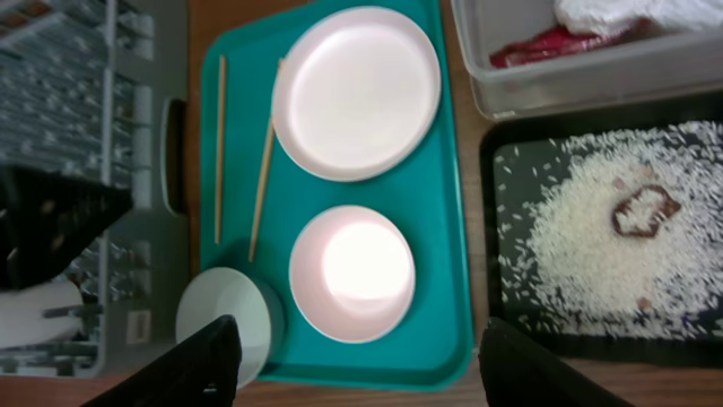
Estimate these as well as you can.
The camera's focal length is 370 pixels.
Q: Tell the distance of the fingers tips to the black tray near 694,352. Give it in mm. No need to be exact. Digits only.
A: 313
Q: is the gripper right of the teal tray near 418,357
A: No.
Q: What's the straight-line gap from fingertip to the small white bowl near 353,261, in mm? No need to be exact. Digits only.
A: 269
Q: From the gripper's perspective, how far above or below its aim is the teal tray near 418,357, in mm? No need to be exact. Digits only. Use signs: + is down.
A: 203
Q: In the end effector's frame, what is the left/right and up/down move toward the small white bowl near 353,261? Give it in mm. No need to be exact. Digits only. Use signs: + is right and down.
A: -7, 133
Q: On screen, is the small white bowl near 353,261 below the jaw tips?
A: No.
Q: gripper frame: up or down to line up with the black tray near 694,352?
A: down
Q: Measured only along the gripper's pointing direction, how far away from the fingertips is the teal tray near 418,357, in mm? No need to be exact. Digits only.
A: 179
